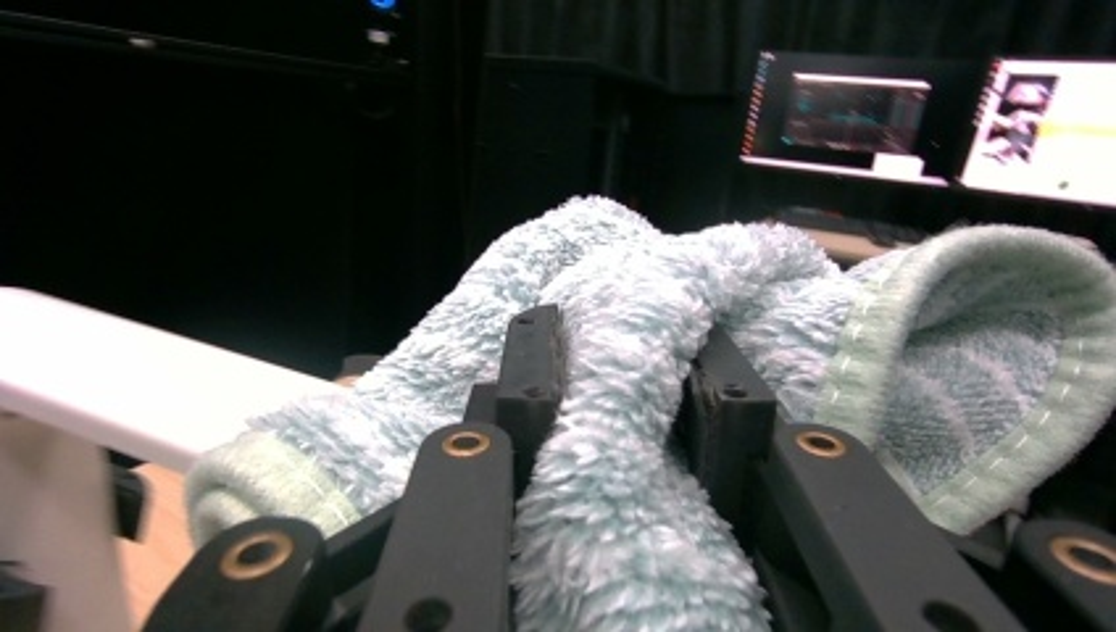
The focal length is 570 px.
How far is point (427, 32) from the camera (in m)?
1.54
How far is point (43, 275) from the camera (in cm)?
105.4
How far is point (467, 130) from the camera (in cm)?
167.2
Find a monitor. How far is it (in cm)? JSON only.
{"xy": [1043, 122], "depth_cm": 149.4}
